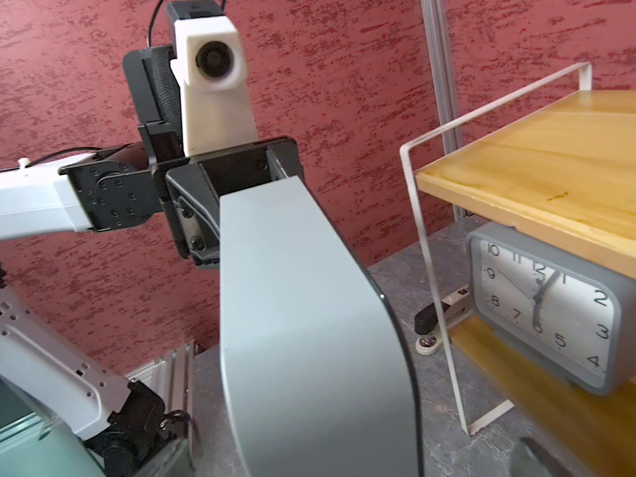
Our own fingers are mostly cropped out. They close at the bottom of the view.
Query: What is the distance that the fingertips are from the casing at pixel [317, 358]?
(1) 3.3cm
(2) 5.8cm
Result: (1) 3.3cm
